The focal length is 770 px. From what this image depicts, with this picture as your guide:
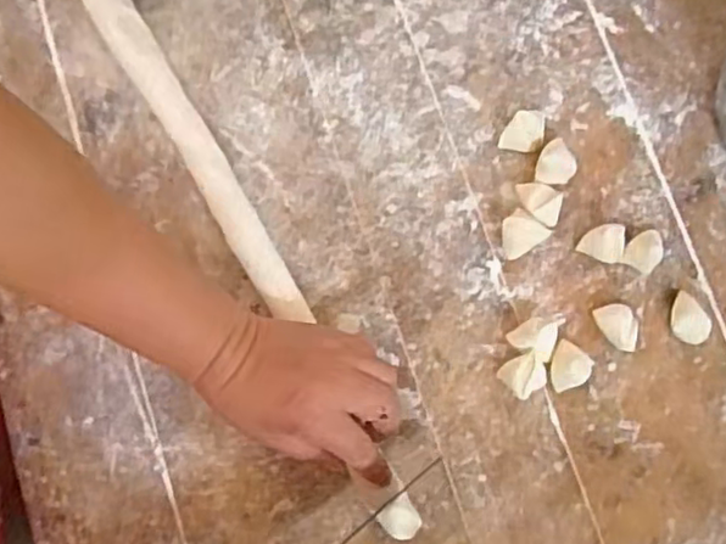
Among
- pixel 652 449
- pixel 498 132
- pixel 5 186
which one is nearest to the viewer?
pixel 5 186

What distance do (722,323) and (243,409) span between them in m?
0.327

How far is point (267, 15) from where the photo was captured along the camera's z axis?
22.98 inches

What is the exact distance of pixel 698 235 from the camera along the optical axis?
532 millimetres

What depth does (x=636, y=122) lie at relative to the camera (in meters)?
0.547

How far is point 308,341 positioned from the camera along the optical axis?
0.477 meters

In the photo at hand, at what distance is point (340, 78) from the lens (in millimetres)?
566

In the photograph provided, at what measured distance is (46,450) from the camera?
0.530 meters

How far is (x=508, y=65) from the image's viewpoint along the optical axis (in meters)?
0.558

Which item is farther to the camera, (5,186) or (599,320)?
(599,320)

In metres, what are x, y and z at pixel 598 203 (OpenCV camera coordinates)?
(0.168, -0.048, 0.536)

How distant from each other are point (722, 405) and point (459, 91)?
287 millimetres

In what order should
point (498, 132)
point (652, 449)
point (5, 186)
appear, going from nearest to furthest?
point (5, 186) → point (652, 449) → point (498, 132)

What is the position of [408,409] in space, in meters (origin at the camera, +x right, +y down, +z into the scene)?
(0.031, 0.093, 0.520)

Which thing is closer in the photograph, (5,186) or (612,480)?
(5,186)

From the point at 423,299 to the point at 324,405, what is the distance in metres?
0.121

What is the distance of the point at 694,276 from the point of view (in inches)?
20.59

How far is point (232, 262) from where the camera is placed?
1.785ft

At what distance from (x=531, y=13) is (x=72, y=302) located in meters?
0.380

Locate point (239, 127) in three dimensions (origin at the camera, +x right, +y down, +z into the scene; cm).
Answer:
(-8.8, -10.4, 56.4)

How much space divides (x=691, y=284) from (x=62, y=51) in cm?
48.1

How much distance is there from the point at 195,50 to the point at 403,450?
1.068 feet

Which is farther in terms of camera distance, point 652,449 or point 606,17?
point 606,17
